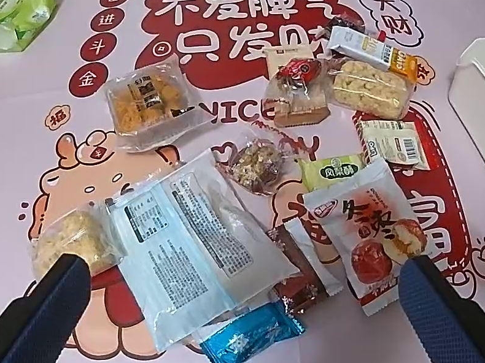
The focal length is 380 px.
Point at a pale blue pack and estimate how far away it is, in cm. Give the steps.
Location: (194, 240)
Edges: (126, 283), (253, 217)
Size in the image = √((253 - 126)² + (283 - 217)²) = 143 px
True size ≈ 12.2 cm
Depth = focal length · true size / size in the image = 380 · 12.2 / 143 = 32.4 cm
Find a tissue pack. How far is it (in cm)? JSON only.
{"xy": [13, 16], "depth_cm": 49.3}
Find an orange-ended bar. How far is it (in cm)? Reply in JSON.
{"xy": [379, 50], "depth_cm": 43.2}
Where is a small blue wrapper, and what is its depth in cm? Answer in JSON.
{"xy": [250, 338], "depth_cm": 25.9}
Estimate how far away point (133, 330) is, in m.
0.28
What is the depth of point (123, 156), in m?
0.38
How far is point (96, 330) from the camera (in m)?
0.28
